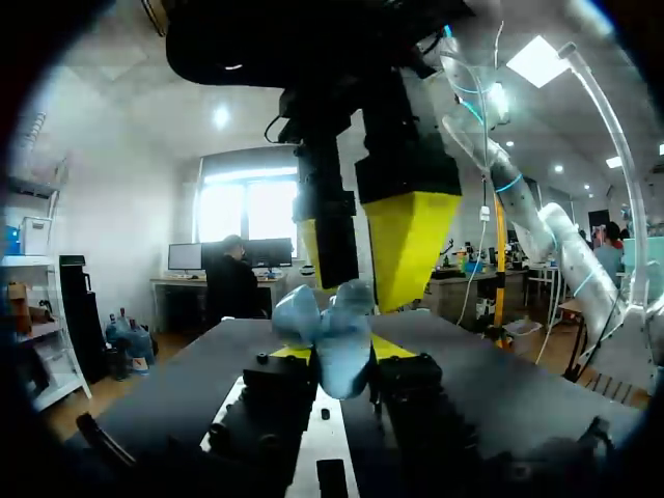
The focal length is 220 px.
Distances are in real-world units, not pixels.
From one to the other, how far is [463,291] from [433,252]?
5.274 ft

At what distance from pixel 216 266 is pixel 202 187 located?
2087 mm

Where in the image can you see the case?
(335, 333)

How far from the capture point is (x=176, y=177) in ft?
8.047

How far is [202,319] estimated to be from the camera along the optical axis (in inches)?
97.84

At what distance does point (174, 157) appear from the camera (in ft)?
7.659

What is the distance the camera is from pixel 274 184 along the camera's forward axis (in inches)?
111.69

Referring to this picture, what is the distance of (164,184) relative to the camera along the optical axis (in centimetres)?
219.1

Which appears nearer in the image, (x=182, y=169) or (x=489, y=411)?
(x=489, y=411)

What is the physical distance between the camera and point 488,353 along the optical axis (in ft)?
1.048

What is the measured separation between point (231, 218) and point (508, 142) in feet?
14.161

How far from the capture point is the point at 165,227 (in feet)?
7.461

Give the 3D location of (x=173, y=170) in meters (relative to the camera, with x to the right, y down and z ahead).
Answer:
(-2.498, -1.239, 2.361)

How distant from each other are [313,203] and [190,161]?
3718 mm

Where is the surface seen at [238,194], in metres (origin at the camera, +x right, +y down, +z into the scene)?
(-1.479, -0.848, 2.792)

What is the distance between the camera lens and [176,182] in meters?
2.458

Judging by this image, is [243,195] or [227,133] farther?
[243,195]

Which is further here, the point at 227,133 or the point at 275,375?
the point at 227,133
